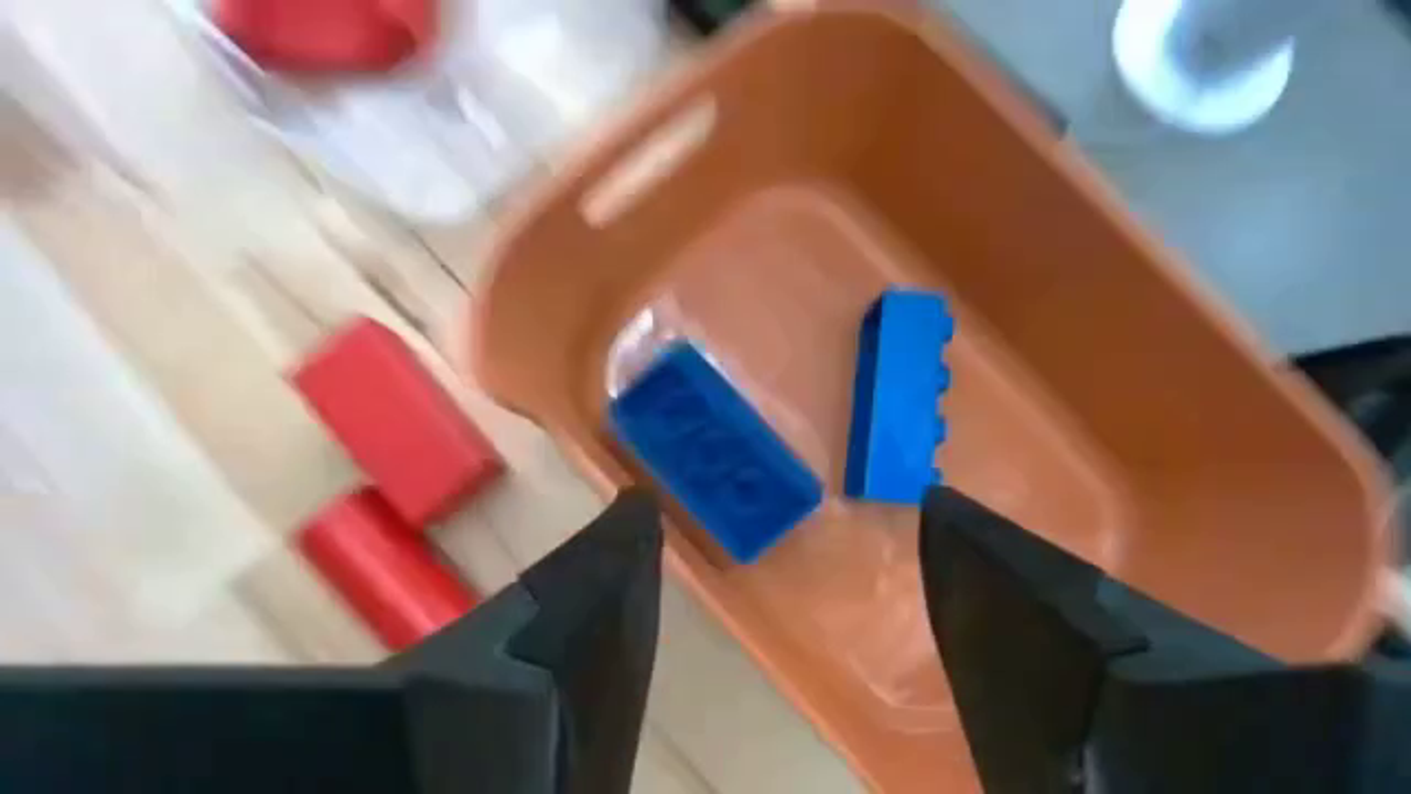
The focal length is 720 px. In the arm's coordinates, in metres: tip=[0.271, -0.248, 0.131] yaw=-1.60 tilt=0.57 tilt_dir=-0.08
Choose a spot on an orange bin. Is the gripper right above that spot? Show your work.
Orange bin: pixel (1147, 420)
Spot straight below the gripper: (743, 539)
Gap right in the picture ≈ 0.124 m
Gap up in the picture ≈ 0.036 m
Picture right, in the arm's axes = (cos(yaw), sin(yaw)) = (cos(-1.60), sin(-1.60)) = (-0.029, -1.000)
Picture up, in the arm's axes = (-sin(yaw), cos(yaw)) = (1.000, -0.029)
Move = gap right × picture right + gap up × picture up = 0.124 × (-0.029, -1.000) + 0.036 × (1.000, -0.029) = (0.032, -0.125) m
New position = tip + move = (0.271, -0.248) + (0.032, -0.125) = (0.303, -0.373) m
Distance to move = √(0.032² + (-0.125)²) = 0.129 m
Lined up (within 0.02 m)? 0.129 ≥ 0.02, so no
